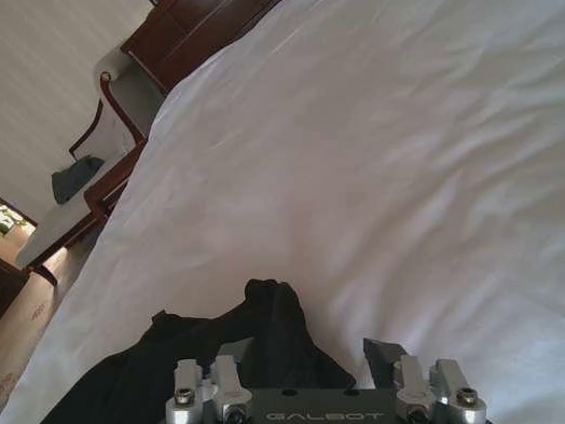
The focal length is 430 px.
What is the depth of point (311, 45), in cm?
69.7
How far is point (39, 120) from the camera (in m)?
3.382
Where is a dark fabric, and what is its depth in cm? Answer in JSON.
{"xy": [68, 181], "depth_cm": 336.3}
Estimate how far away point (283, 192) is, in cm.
43.7
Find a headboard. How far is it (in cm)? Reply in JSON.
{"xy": [190, 26], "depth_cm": 256.9}
